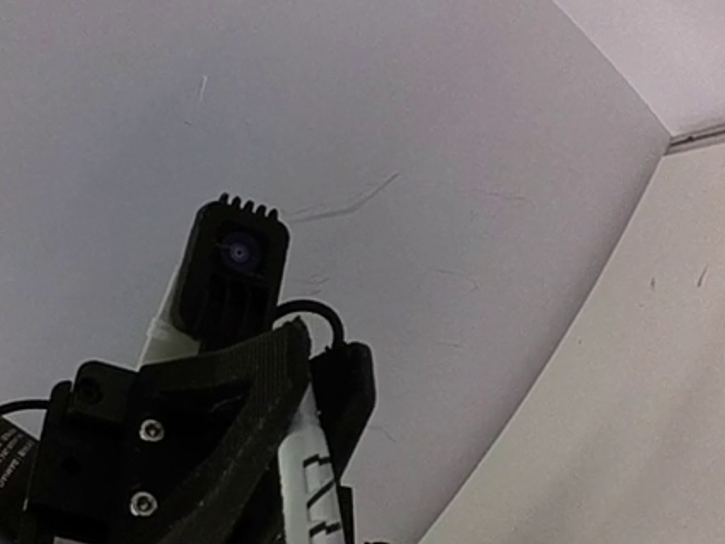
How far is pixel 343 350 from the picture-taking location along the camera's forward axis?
4.74 inches

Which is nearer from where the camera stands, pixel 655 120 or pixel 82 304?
pixel 82 304

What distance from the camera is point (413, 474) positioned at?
0.589 metres

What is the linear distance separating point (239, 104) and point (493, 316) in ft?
1.114

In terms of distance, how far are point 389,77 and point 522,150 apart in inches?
6.69

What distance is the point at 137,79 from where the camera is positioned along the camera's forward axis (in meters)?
0.512

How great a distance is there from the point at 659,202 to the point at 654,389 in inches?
10.30

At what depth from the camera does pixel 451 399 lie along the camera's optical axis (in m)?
0.602

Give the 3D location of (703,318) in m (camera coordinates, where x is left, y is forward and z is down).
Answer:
(-0.298, 0.455, 0.039)

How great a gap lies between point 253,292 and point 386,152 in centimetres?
40.5

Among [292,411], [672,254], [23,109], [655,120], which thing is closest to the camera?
[292,411]

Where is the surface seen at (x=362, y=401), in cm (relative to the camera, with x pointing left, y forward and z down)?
(0.0, 11.4, 2.5)

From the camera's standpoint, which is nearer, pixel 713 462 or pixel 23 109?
pixel 713 462

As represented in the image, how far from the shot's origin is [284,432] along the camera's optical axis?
0.348 feet

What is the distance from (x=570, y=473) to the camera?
18.49 inches

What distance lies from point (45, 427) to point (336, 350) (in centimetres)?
9.3

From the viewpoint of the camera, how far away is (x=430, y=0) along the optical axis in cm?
60.5

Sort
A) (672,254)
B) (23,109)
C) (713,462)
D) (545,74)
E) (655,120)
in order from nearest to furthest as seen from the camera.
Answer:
(713,462) → (23,109) → (672,254) → (545,74) → (655,120)

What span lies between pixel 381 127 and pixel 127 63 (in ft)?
0.854

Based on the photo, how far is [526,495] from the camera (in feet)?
1.626

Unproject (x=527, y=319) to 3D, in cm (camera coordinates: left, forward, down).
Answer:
(-18.3, 63.0, 5.2)

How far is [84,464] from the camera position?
146 mm

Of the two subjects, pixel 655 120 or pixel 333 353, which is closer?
pixel 333 353
